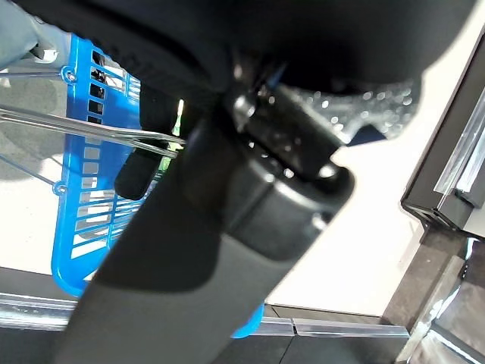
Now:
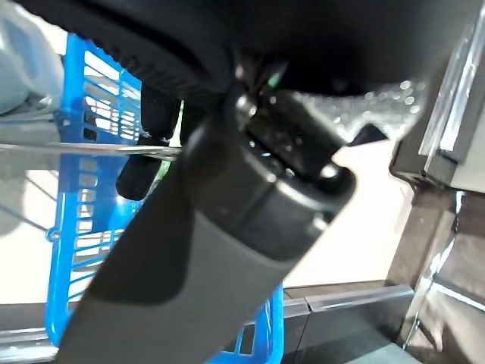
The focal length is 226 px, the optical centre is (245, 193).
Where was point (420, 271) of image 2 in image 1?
[418, 315]
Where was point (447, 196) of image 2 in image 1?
[458, 239]
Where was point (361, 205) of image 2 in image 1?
[366, 233]
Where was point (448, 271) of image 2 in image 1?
[448, 319]
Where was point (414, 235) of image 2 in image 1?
[418, 275]
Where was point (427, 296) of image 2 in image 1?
[422, 342]
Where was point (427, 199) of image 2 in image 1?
[436, 239]
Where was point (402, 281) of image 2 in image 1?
[398, 321]
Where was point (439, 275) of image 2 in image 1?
[438, 322]
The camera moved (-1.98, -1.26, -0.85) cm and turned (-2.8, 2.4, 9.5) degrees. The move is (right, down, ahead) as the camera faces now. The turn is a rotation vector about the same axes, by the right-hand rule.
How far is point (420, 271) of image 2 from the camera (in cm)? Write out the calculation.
In image 1: (418, 315)
Lens distortion: small
Corrected for the turn = (418, 315) rotated by (2.8, -2.4, -9.5) degrees = (416, 270)
Shift in x = 416 − 420 = -4 px, too small to triangulate
Depth ≈ 113.3 cm
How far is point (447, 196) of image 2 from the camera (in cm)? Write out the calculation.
In image 1: (458, 239)
Lens distortion: small
Corrected for the turn = (458, 239) rotated by (2.8, -2.4, -9.5) degrees = (443, 193)
Shift in x = 443 − 447 = -4 px, too small to triangulate
Depth ≈ 109.9 cm
